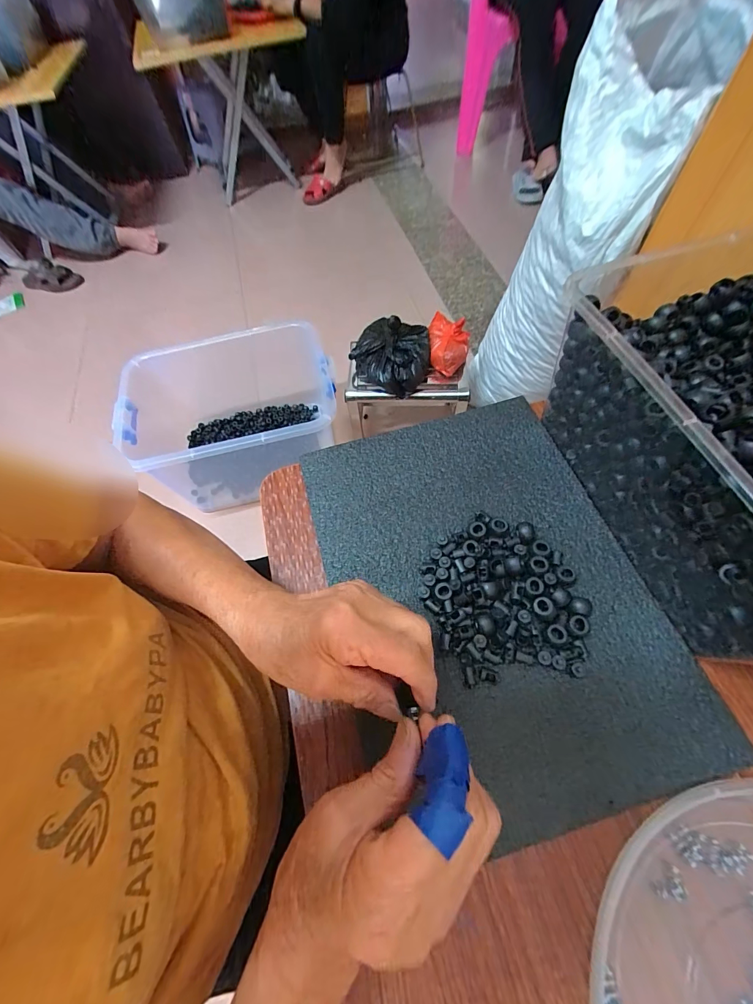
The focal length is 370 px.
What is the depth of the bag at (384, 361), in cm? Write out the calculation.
Opposite edges: (395, 315), (395, 397)
True size ~ 19.2 cm
Size in the image = 397 - 315 = 82 px
Depth = focal length * true size / size in the image = 370 * 19.2 / 82 = 86.6 cm
